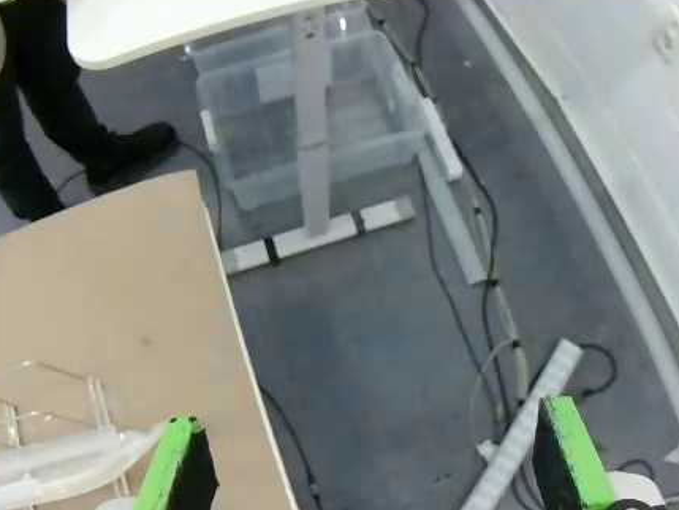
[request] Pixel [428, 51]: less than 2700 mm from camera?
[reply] yes
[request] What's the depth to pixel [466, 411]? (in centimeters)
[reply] 129.4 cm
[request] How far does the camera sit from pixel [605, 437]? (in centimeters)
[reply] 126.3 cm
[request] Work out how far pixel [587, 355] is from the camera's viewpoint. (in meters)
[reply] 1.343 m
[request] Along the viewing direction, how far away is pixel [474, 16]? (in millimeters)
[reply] 1759 mm
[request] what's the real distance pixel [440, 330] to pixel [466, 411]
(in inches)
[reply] 8.1 in
